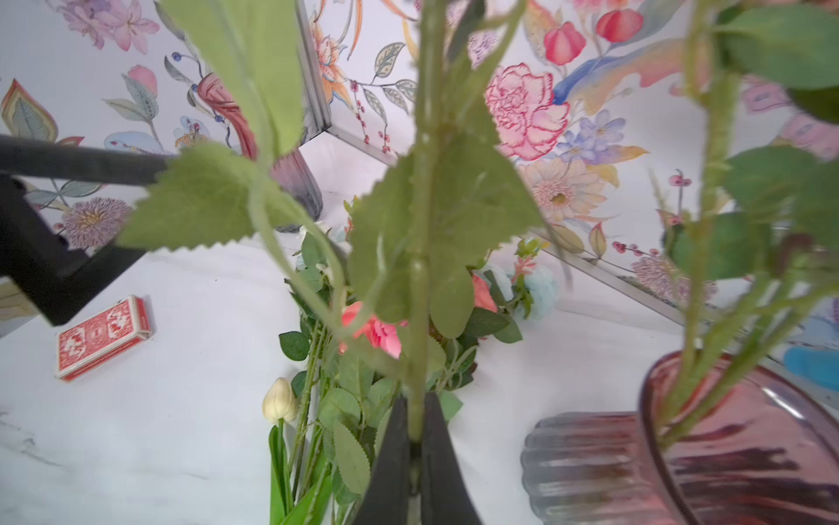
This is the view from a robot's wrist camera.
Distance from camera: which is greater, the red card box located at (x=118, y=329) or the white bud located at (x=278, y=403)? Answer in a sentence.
It would be the red card box.
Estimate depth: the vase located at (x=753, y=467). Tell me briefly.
6.3in from the camera.
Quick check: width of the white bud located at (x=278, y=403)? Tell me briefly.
About 1.3in across.
